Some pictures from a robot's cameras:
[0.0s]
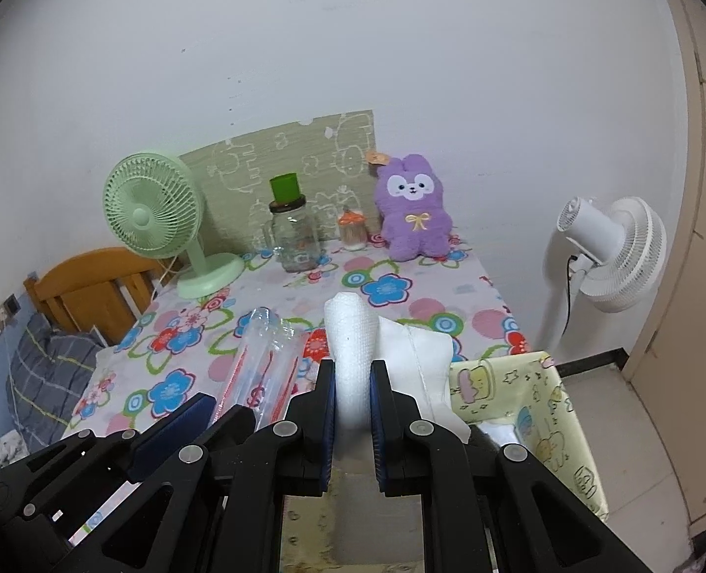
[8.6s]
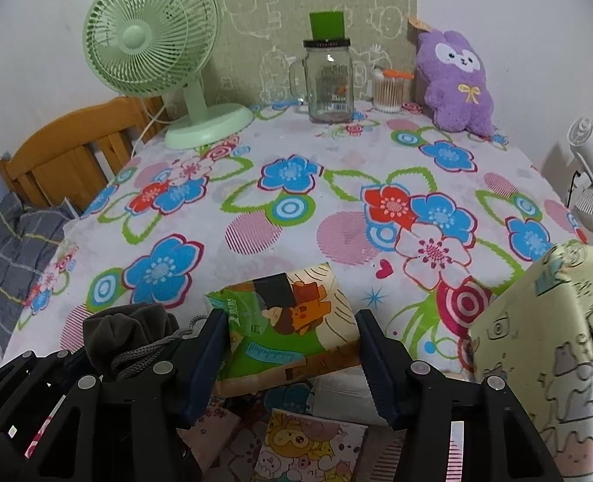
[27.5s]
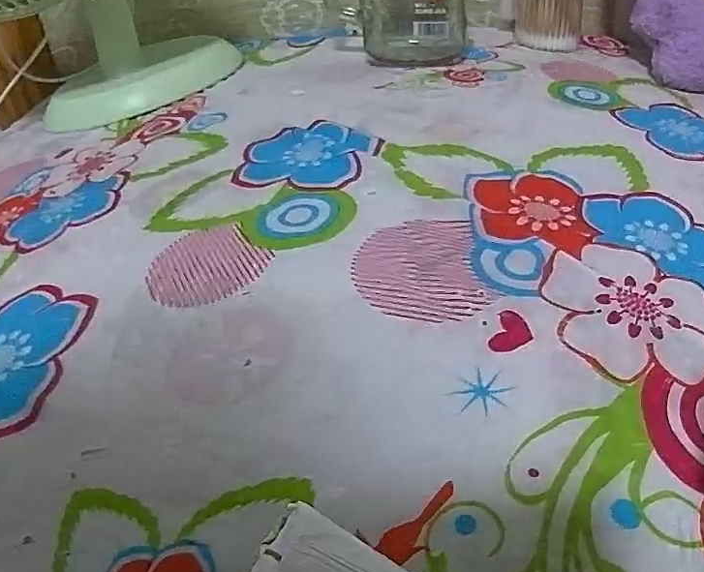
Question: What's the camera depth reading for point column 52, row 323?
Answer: Maybe 0.221 m.

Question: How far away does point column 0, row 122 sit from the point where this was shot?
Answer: Close to 0.567 m.

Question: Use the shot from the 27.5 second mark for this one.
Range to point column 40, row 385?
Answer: 0.192 m from the camera.

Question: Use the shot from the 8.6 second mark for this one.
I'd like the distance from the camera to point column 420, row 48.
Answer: Around 0.355 m.

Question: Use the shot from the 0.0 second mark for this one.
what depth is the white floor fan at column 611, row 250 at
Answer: 0.478 m, roughly.

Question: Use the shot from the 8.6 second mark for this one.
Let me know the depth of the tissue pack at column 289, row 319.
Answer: It's about 0.115 m away.

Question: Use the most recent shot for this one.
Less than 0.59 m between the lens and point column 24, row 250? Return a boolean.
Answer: true

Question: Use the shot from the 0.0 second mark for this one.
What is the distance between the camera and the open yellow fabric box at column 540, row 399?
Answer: About 0.198 m.

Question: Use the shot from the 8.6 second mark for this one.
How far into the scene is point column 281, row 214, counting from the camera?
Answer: Close to 0.257 m.

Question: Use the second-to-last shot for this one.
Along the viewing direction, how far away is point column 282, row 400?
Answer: It's roughly 0.141 m from the lens.

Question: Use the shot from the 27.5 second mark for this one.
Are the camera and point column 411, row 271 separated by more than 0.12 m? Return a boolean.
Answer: true

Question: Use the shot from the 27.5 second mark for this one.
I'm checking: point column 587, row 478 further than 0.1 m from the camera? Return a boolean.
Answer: true

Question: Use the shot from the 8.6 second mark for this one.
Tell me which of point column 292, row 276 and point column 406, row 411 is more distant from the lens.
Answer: I'd go with point column 292, row 276.

